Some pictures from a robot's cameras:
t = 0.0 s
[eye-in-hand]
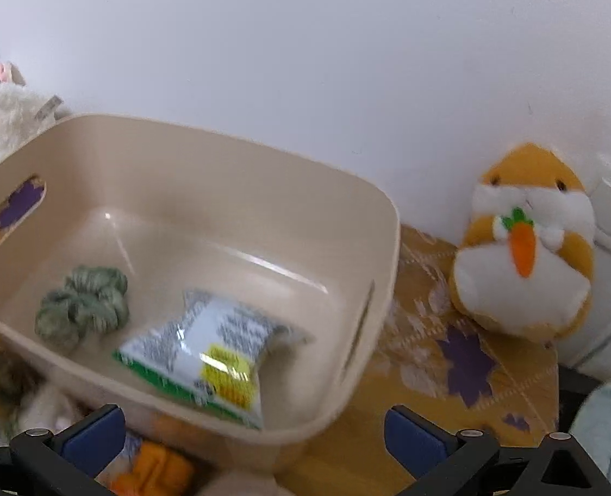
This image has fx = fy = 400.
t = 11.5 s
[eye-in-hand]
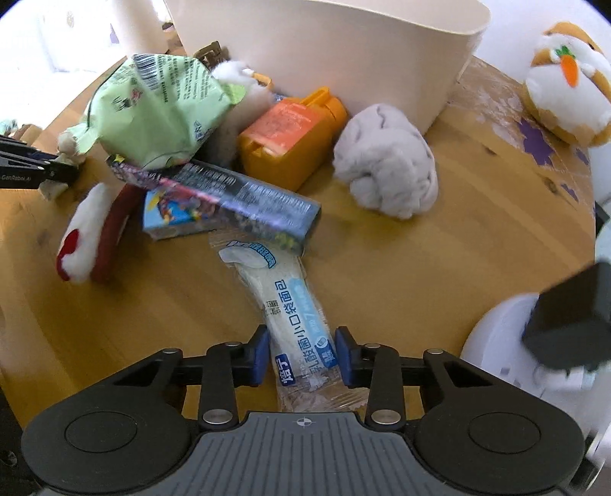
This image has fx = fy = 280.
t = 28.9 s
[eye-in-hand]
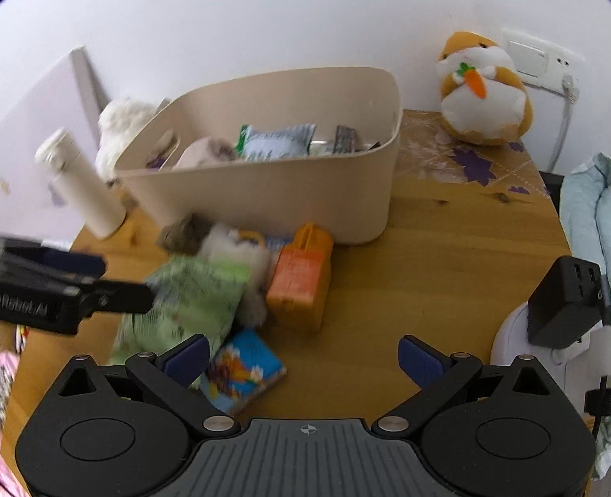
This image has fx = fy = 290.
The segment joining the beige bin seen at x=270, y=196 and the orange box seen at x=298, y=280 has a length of 7.0 cm.
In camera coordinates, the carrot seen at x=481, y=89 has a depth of 28.2 cm.
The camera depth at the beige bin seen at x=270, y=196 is 23.0 cm.
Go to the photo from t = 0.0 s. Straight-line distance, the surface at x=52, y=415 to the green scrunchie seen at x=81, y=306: 9.7 cm.
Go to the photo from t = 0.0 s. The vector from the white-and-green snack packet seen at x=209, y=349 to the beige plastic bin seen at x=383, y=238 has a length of 13.2 cm.
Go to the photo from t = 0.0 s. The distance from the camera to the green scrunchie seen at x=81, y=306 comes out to 26.1 cm.
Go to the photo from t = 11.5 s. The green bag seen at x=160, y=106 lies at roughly 12.6 cm from the camera.
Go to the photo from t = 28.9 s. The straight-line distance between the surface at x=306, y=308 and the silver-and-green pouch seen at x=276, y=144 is 19.1 cm.
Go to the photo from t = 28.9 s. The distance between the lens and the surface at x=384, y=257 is 27.5 cm.
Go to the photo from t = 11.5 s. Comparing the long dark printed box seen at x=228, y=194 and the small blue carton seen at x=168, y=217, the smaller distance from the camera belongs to the long dark printed box.
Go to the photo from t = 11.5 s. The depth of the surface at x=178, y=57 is 11.5 cm.
